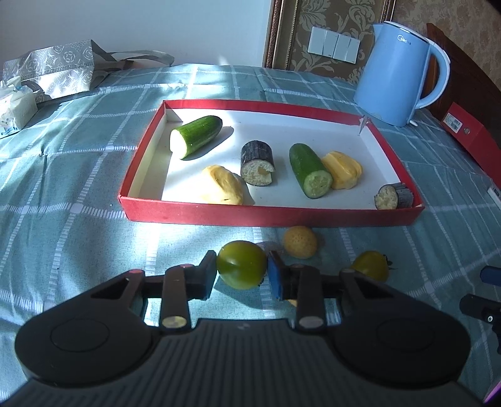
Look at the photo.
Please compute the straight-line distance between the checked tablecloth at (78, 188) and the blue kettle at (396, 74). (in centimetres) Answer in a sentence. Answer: As the crow flies, the checked tablecloth at (78, 188) to the blue kettle at (396, 74) is 58.9 cm.
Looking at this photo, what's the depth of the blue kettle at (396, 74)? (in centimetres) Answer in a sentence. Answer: The blue kettle at (396, 74) appears at a camera distance of 36.5 cm.
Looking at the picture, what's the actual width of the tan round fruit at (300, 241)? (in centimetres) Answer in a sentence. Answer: A grasp on the tan round fruit at (300, 241) requires a jaw opening of about 2.9 cm.
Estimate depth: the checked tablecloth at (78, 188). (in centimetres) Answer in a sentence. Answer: From the lens, the checked tablecloth at (78, 188) is about 21.0 cm away.
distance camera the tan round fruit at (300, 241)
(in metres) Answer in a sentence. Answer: The tan round fruit at (300, 241) is at a depth of 0.179 m.
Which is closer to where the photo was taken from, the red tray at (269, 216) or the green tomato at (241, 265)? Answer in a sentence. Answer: Between the red tray at (269, 216) and the green tomato at (241, 265), the one that comes first in depth is the green tomato.
